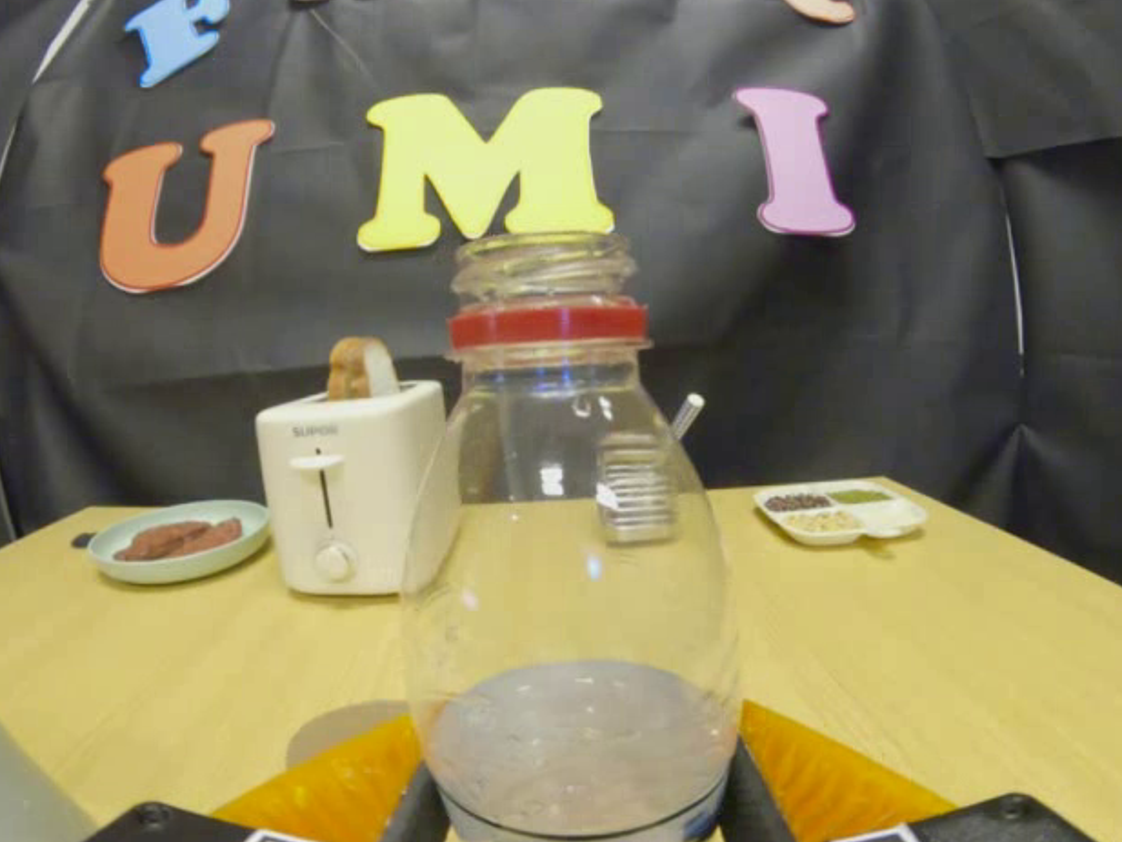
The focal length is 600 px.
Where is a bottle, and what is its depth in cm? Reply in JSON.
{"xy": [566, 599], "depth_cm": 9.2}
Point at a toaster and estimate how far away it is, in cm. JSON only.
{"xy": [348, 448], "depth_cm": 41.4}
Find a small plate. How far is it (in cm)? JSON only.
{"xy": [137, 571], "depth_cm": 42.3}
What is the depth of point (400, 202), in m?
0.72
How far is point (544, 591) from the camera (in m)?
0.09
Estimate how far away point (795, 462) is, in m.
0.81
